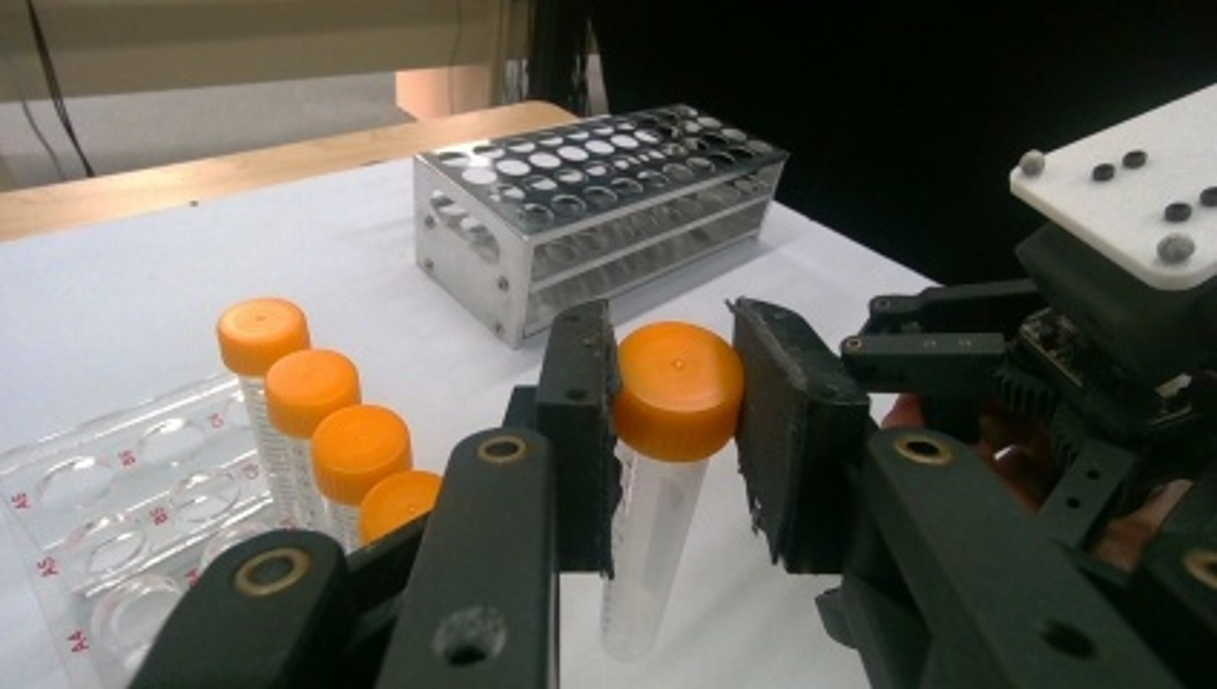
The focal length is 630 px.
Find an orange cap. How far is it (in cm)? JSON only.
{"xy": [265, 325], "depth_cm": 15.8}
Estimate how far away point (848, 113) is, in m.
1.03
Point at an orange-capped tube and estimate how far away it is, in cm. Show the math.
Position in the image: (360, 437)
Endpoints: (325, 505), (388, 409)
Apparent size = √((388 − 325)² + (505 − 409)²) = 115 px
Actual size ≈ 2.4 cm
Depth = focal length × actual size / apparent size = 630 × 2.4 / 115 = 13.1 cm
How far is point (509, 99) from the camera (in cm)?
187.0
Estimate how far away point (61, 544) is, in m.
0.16
